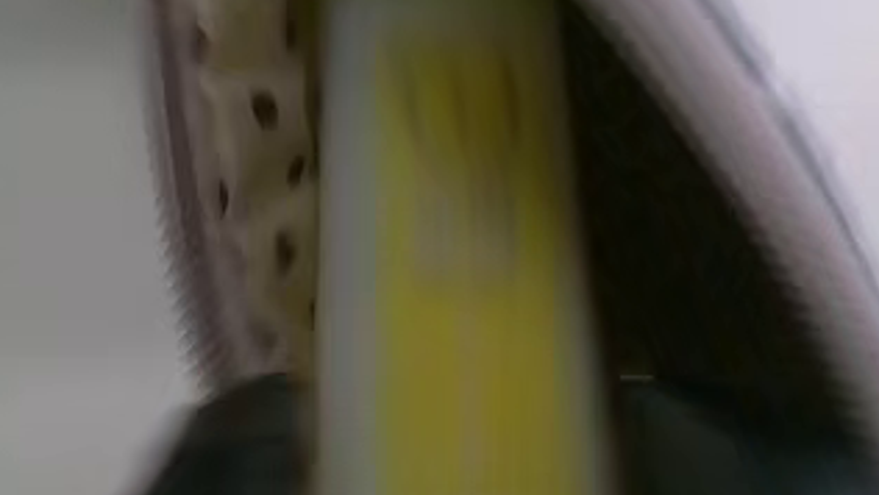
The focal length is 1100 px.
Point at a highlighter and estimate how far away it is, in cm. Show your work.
Location: (443, 415)
Endpoints: (319, 303), (588, 284)
Size in the image = √((588 − 319)² + (303 − 284)²) = 270 px
Actual size ≈ 2.3 cm
Depth = focal length × actual size ÷ size in the image = 1100 × 2.3 ÷ 270 = 9.4 cm
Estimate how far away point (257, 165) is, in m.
0.101
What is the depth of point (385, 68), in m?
0.105
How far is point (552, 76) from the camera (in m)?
0.102
